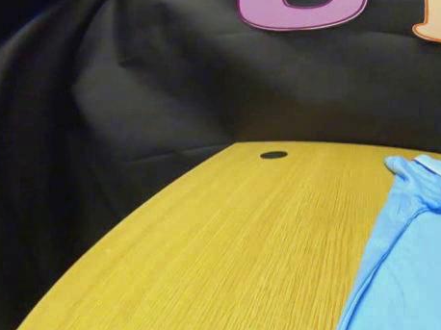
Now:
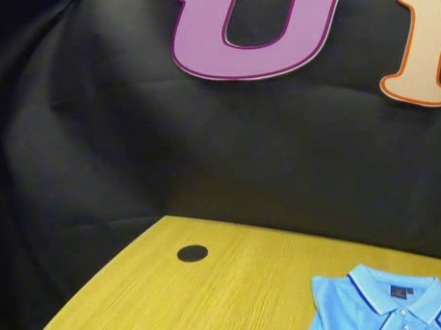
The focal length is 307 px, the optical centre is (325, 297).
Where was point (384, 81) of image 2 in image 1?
[415, 27]
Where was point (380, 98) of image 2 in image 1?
[414, 39]
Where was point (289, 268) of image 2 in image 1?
[363, 160]
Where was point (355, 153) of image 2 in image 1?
[401, 77]
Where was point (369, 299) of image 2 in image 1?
[435, 171]
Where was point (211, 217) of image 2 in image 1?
[280, 139]
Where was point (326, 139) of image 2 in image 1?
[377, 67]
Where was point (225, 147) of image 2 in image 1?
[294, 78]
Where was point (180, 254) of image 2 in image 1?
[262, 156]
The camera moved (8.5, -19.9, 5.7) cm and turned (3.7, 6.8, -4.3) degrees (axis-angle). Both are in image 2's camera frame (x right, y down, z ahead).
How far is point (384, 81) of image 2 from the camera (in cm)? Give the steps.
Match in image 1: (415, 27)
Lens distortion: too large to triangulate
Estimated depth: about 34.8 cm
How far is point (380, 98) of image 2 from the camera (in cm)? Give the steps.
Match in image 1: (414, 39)
Lens distortion: too large to triangulate
Estimated depth: about 37.3 cm
